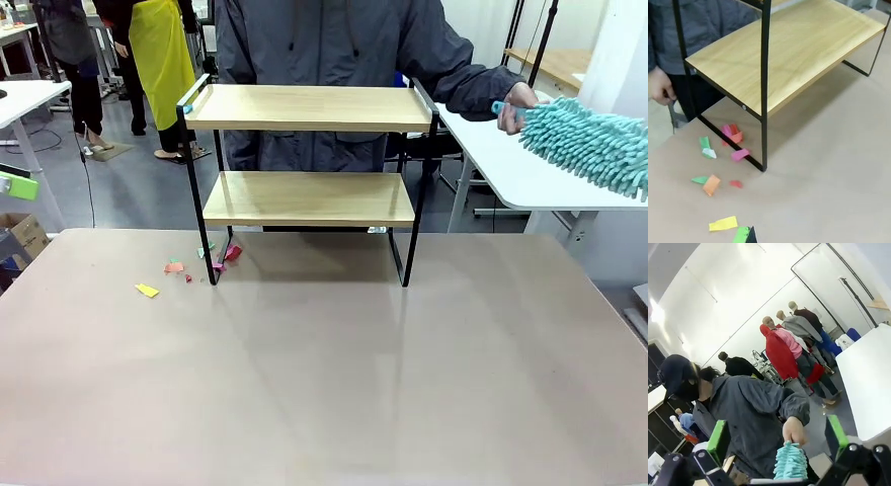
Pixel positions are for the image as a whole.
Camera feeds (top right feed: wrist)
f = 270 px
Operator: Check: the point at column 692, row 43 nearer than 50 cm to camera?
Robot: No.
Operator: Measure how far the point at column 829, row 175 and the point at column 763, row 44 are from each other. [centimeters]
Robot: Just about 31 cm.
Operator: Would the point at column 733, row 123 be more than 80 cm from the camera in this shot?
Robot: No.
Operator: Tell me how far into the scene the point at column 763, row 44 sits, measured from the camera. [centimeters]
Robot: 30 cm, roughly.
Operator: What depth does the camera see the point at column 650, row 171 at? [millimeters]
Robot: The depth is 518 mm.
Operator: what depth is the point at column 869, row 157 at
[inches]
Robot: The camera is 21 in from the point at column 869, row 157.
